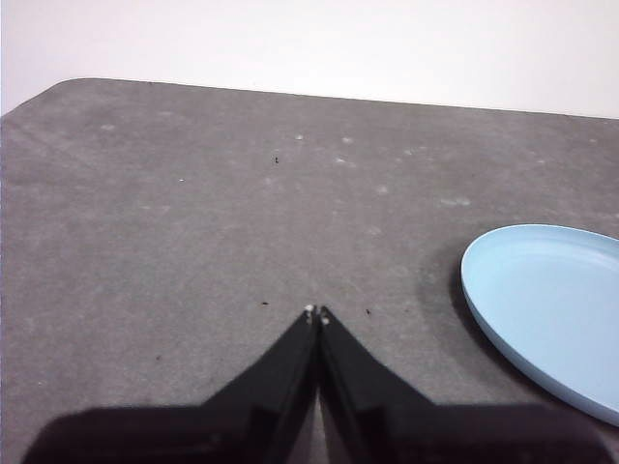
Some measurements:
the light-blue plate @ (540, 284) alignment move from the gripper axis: Right by 17.8cm / down by 9.0cm
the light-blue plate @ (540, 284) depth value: 35.1cm
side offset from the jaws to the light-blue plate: Right by 17.8cm
